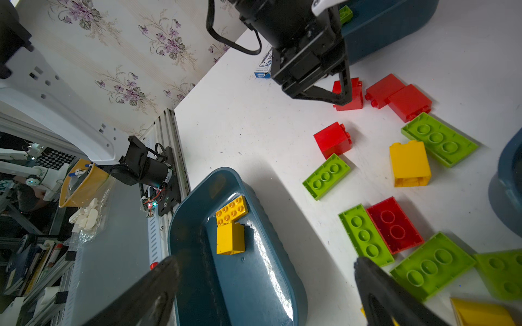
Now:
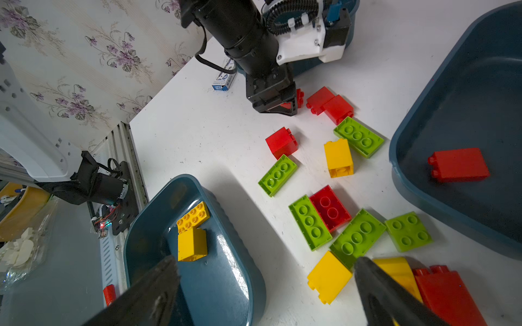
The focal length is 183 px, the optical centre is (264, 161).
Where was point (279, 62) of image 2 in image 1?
moved
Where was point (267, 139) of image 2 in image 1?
[315, 135]
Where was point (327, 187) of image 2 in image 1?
[391, 199]
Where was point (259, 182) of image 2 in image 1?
[304, 183]
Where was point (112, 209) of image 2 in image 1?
[159, 191]
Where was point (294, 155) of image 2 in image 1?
[346, 155]
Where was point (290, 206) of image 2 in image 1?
[340, 215]
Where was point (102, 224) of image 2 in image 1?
[150, 204]
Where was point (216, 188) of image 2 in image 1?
[256, 182]
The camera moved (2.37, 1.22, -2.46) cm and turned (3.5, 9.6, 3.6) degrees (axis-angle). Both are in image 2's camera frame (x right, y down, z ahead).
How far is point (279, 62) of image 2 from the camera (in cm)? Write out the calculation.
In image 1: it moved, so can't triangulate
Depth ~ 24.7 cm
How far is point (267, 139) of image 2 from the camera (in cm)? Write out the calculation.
In image 1: (315, 135)
Lens distortion: small
Corrected for the turn = (315, 135) rotated by (-3.5, -9.6, -3.6) degrees = (282, 145)
Parallax in x = 282 - 267 = 15 px
Pixels from centre = 282 - 264 = 18 px
Depth = (focal length * move right - pixels from centre * move ahead) / parallax = (183 * 2.37 - 18 * (-2.46)) / 15 = (433.71 - (-44.28)) / 15 = 477.99 / 15 = 31.9 cm
